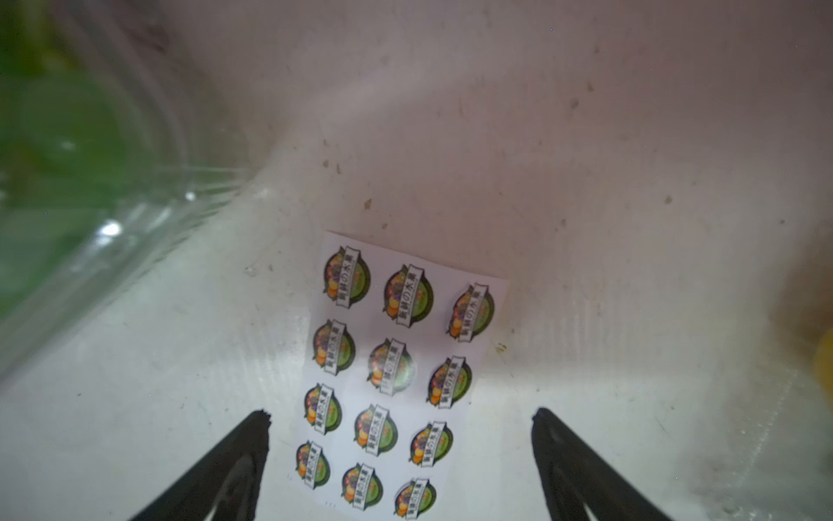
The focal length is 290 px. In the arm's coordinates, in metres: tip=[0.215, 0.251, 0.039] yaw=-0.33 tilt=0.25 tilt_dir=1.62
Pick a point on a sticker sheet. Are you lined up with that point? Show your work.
Sticker sheet: pixel (396, 356)
Spot straight below the gripper: (411, 367)
Error right in the picture ≈ -0.007 m
Error up in the picture ≈ 0.005 m
Picture right, in the arm's axes = (cos(yaw), sin(yaw)) = (cos(-0.33), sin(-0.33)) = (0.946, -0.324)
Picture up, in the arm's axes = (-sin(yaw), cos(yaw)) = (0.324, 0.946)
Move = error right × picture right + error up × picture up = -0.007 × (0.946, -0.324) + 0.005 × (0.324, 0.946) = (-0.005, 0.007) m
Goal = tip + move = (0.215, 0.251) + (-0.005, 0.007) = (0.210, 0.258) m
Length of the move = √((-0.005)² + 0.007²) = 0.009 m
Lined up (within 0.02 m)? 0.009 < 0.02, so yes
